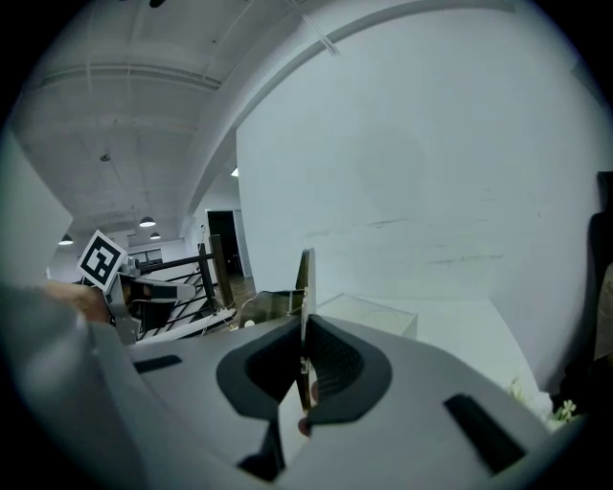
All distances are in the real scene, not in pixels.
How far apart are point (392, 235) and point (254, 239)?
3.032ft

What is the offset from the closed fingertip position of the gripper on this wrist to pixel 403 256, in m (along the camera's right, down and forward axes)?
(0.338, -0.014, 0.351)

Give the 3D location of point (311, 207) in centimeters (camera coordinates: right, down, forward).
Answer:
(1.0, -18.0, 67.6)

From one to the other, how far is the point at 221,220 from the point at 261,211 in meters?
4.631

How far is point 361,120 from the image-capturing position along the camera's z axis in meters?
0.450

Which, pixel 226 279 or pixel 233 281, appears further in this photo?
pixel 233 281

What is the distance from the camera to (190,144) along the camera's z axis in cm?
239.7

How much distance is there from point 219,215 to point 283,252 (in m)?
4.847

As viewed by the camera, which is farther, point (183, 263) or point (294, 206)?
point (183, 263)

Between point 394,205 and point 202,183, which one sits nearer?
point 394,205

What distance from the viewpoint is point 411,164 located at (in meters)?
0.387

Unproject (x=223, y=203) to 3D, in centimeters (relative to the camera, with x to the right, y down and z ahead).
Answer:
(-290.9, -140.7, 438.7)

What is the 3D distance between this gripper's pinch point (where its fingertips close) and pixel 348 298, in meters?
0.375

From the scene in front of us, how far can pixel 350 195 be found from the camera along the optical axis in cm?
54.9

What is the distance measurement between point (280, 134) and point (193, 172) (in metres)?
2.442

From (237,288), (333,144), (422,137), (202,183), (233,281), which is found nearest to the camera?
(422,137)

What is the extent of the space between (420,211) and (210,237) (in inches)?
95.08

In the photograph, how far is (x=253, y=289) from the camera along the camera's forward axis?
3.451 m

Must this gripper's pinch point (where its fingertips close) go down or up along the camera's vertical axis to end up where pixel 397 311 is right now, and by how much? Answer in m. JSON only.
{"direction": "down", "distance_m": 0.113}

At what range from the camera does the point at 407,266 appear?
0.452 metres

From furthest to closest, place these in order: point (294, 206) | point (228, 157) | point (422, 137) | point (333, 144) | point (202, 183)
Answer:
point (202, 183) → point (228, 157) → point (294, 206) → point (333, 144) → point (422, 137)

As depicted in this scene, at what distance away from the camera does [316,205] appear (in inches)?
25.87

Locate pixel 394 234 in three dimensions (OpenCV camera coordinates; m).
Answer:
(0.297, -0.035, 0.468)

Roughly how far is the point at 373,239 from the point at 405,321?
12.54 inches

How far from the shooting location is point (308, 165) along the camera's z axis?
64.5 cm

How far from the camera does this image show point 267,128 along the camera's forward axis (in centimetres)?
79.2

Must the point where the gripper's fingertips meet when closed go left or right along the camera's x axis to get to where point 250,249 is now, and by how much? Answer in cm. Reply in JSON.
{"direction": "left", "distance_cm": 47.2}
